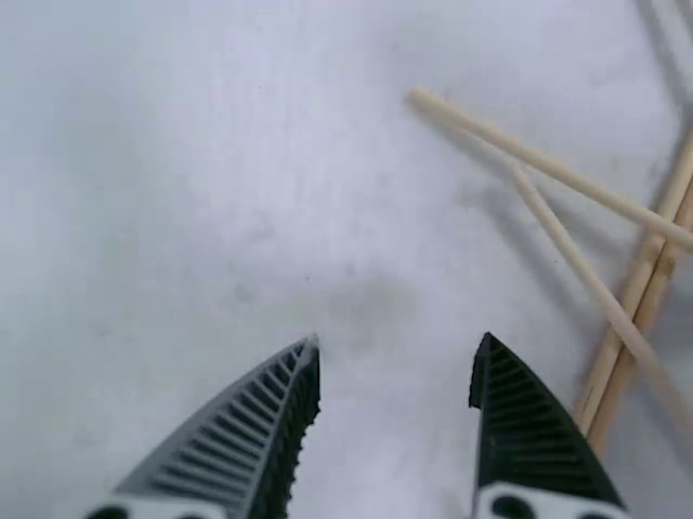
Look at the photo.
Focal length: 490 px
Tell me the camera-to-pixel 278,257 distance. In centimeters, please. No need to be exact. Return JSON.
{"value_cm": 16}
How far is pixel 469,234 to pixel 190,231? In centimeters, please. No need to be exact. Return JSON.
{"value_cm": 9}
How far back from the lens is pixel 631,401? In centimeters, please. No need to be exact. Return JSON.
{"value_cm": 15}
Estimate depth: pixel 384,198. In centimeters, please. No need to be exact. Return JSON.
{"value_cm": 16}
